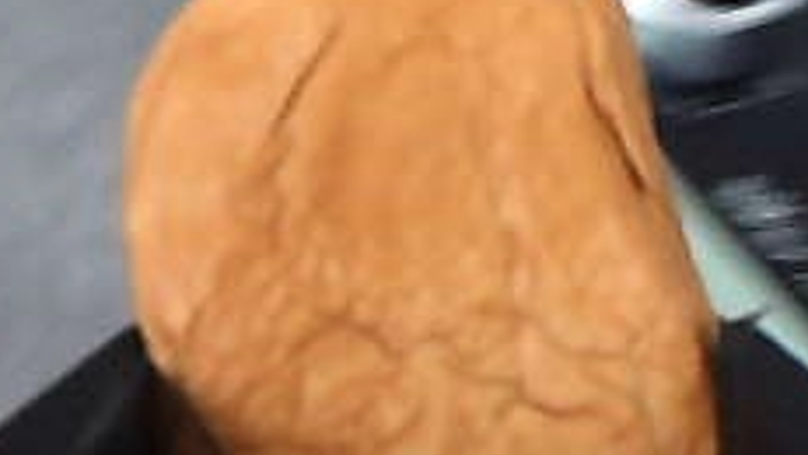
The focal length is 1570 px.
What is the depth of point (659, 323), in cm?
11.0
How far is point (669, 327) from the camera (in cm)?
11.0
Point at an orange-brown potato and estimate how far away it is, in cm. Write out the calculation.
Location: (428, 323)
Edge pixels: (173, 398), (709, 344)
Size in pixels = √((709 - 173)² + (398 - 344)²) = 539 px
Actual size ≈ 3.8 cm
Depth = focal length × actual size / size in pixels = 1570 × 3.8 / 539 = 11.1 cm
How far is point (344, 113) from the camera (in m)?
0.112
